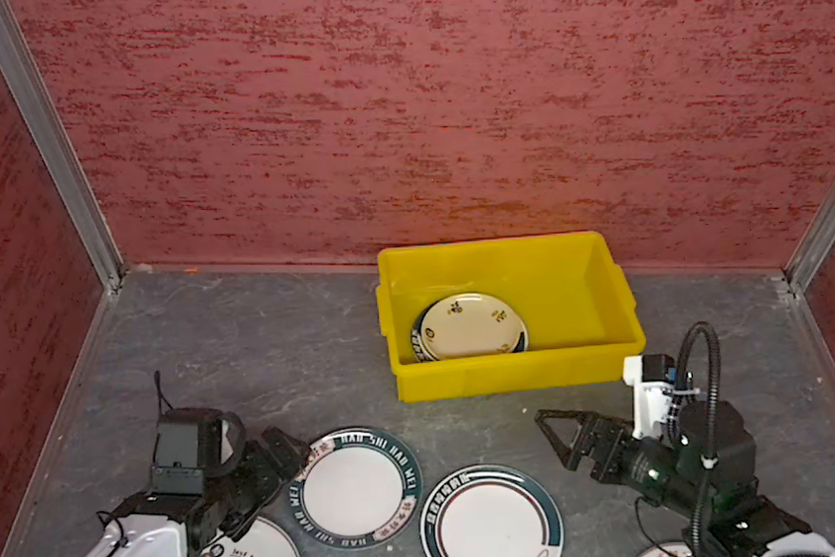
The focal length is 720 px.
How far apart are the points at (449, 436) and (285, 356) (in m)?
0.29
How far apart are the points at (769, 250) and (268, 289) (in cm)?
87.2
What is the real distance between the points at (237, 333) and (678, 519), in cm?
71.7
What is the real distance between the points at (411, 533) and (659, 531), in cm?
32.6
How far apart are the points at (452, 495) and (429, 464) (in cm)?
6.3
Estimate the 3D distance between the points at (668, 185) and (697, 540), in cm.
67.5
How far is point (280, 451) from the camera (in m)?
0.82
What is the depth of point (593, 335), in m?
1.17
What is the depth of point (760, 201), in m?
1.18
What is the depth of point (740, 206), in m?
1.18
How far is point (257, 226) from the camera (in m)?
1.22
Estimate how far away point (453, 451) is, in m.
1.02
